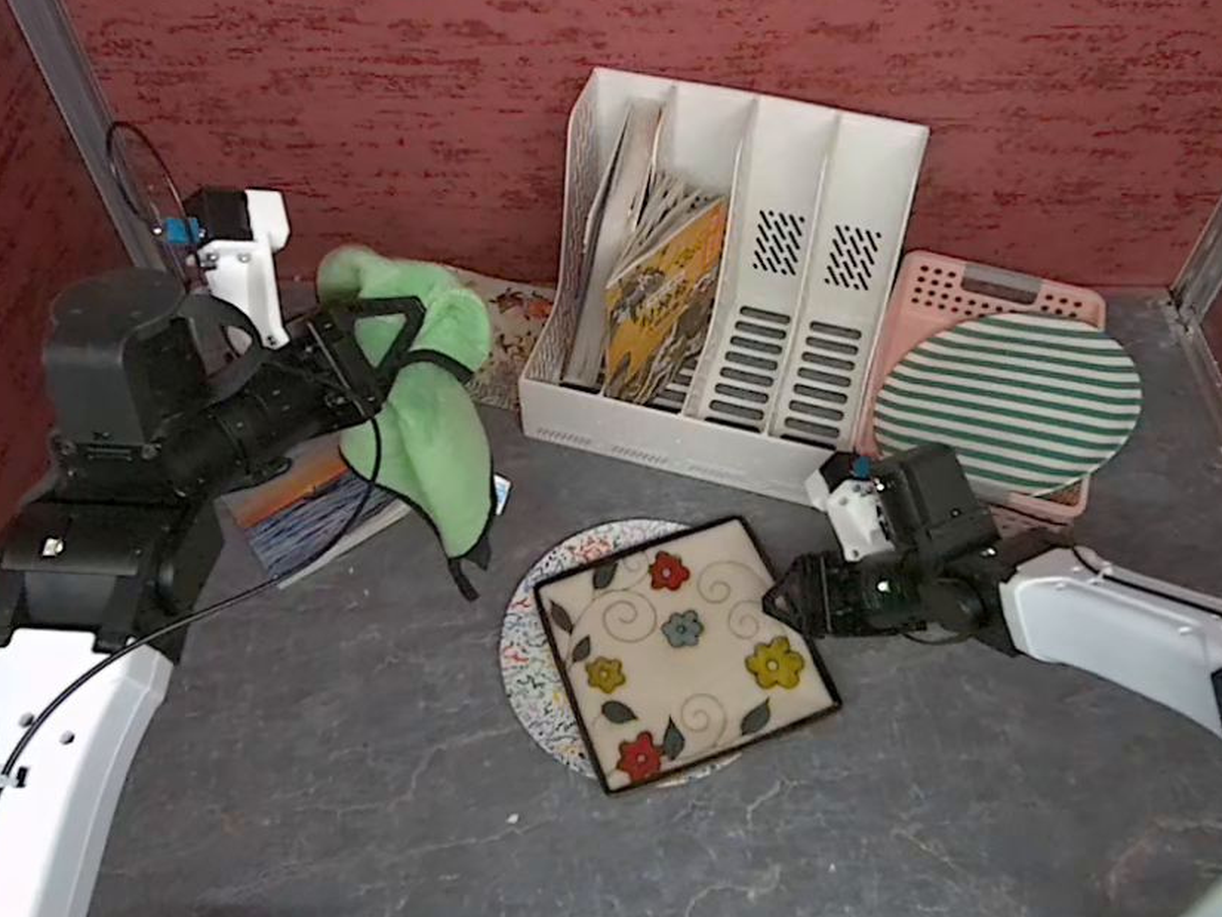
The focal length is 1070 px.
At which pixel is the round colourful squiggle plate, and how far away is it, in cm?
(536, 682), 92.5 cm
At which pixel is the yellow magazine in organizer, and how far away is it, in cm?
(653, 310), 101.1 cm
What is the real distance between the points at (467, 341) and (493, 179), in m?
0.526
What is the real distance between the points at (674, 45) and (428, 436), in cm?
53.7
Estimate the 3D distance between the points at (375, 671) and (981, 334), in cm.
70.7
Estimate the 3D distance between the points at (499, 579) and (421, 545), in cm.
8.5
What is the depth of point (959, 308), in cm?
118.2
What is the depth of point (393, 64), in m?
1.045
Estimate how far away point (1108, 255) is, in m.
1.235
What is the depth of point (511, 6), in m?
1.000
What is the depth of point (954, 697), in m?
0.933
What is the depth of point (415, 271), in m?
0.663
